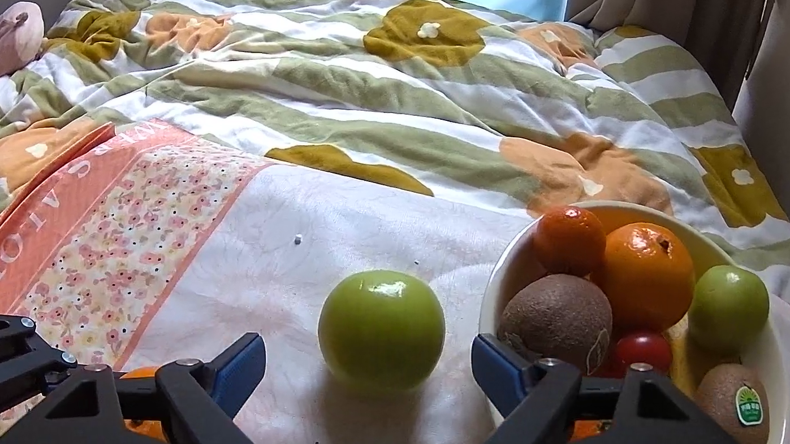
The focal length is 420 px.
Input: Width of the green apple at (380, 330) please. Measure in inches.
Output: 2.1 in
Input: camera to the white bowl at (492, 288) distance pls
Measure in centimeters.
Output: 18.6 cm
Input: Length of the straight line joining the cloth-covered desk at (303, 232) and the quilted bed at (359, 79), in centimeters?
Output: 53.1 cm
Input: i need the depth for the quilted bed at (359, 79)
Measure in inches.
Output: 27.9 in
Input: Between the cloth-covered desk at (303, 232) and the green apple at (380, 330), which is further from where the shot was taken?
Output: the cloth-covered desk
